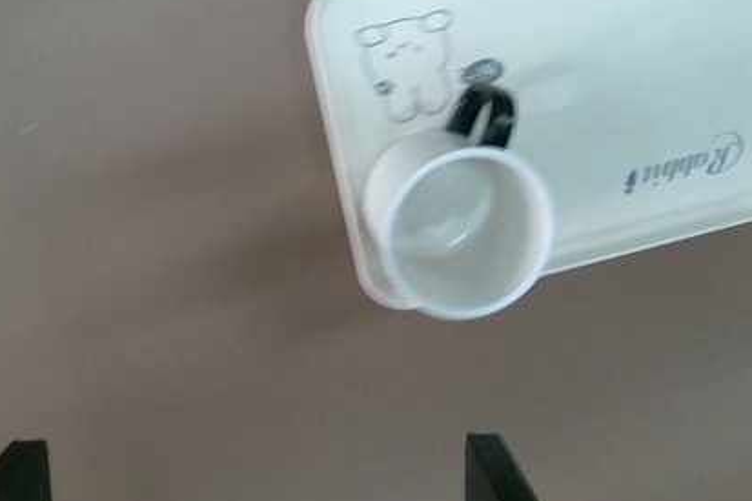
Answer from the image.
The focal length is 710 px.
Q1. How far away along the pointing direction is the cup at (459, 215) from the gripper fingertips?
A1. Something like 30.3 centimetres.

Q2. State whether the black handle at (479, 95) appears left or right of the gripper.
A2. Going by the photo, right.

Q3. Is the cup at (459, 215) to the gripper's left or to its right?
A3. Going by the photo, right.

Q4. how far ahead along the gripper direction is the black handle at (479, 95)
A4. Roughly 27.1 centimetres.

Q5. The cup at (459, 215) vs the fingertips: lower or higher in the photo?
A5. In the photo, the cup at (459, 215) appears higher than the fingertips.

